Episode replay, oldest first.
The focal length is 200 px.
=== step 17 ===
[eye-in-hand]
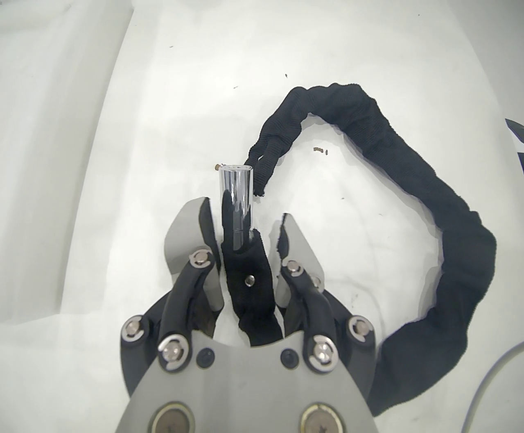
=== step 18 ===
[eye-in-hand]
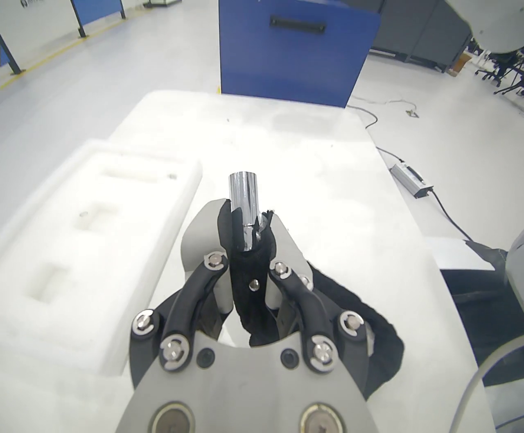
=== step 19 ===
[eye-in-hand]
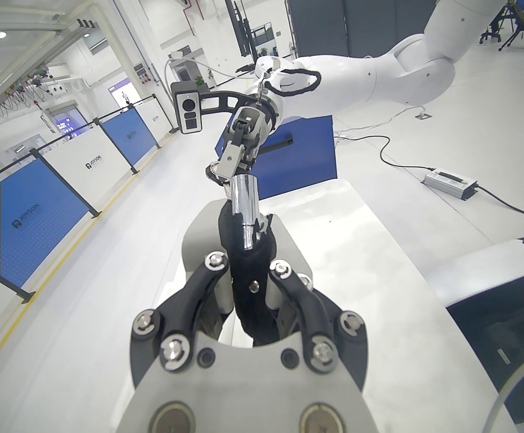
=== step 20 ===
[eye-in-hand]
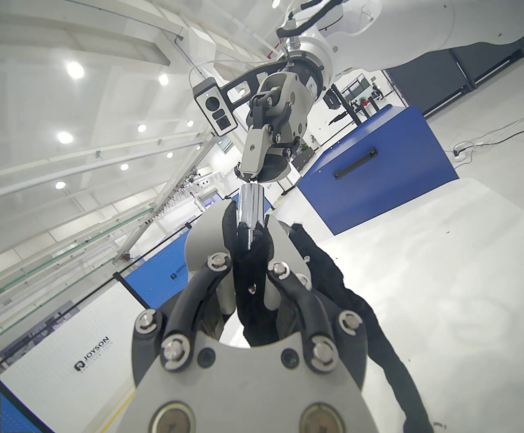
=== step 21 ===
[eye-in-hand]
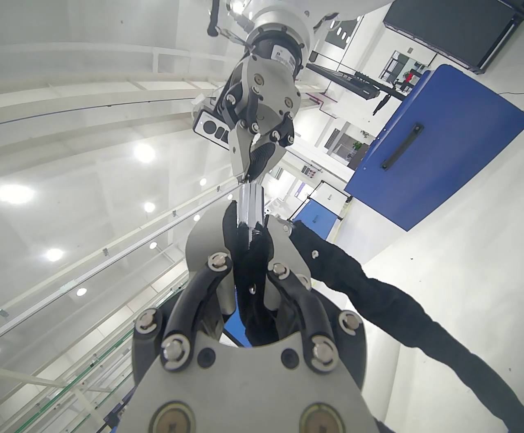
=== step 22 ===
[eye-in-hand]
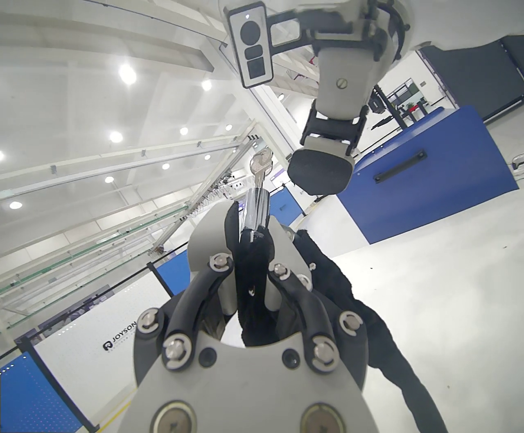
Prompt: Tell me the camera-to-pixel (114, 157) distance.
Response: 412.5 centimeters

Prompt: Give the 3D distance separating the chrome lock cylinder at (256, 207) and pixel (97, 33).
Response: 412.4 centimeters

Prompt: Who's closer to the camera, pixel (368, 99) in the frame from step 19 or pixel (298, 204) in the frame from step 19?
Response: Pixel (368, 99) in the frame from step 19

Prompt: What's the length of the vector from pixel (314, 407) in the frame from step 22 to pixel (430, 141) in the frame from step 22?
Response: 68.0 centimeters

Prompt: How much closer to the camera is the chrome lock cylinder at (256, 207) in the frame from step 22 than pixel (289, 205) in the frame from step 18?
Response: 20.3 centimeters

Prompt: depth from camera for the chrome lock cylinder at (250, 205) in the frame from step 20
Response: 12.6 centimeters

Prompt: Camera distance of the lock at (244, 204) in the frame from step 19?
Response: 11.9 centimeters

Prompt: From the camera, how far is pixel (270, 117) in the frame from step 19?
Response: 30.2 centimeters

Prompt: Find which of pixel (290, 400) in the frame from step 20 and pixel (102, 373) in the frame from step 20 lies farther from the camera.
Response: Pixel (102, 373) in the frame from step 20

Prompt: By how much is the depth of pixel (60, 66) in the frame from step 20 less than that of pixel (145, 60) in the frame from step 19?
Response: 187.7 centimeters

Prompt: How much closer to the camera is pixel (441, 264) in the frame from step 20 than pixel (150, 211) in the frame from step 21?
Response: 433.6 centimeters

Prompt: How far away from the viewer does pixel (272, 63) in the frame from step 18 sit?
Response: 53.5 centimeters

